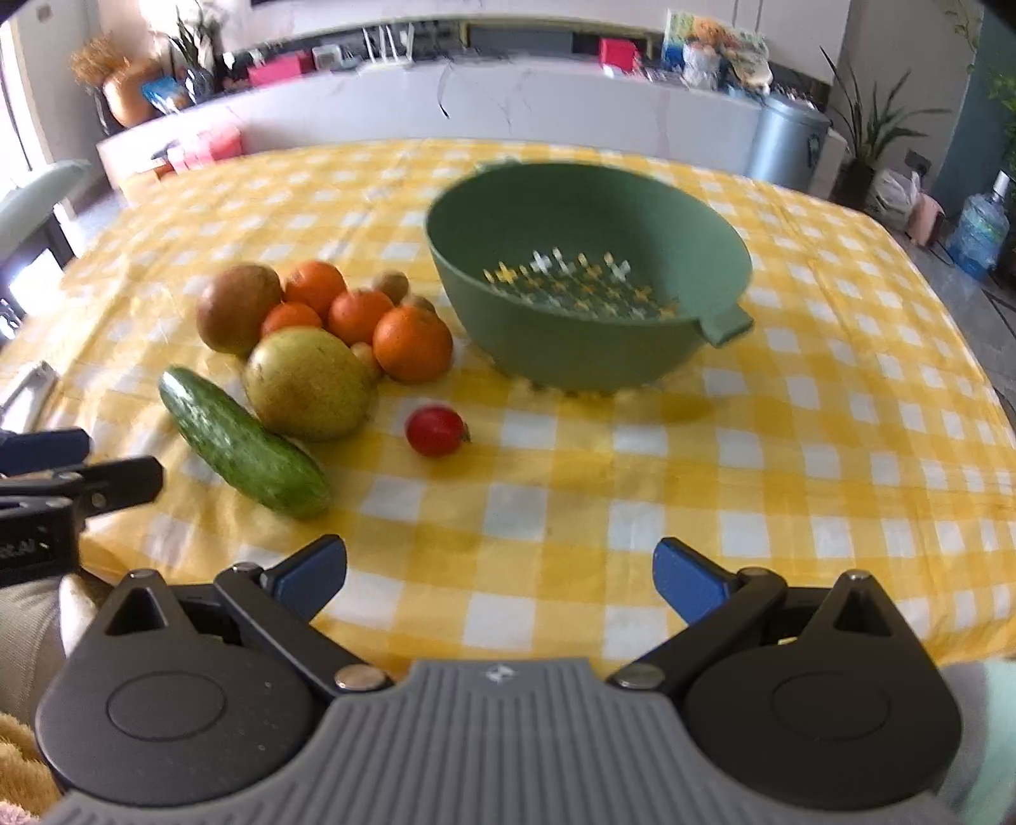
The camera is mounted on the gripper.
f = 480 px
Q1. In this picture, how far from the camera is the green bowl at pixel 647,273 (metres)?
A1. 0.341 m

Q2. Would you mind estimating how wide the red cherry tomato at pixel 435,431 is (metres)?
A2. 0.029 m

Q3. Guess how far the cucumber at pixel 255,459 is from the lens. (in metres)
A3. 0.214 m

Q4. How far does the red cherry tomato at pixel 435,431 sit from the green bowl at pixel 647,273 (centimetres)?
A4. 21.2 cm

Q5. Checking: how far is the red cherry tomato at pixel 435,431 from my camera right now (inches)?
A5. 9.6 in

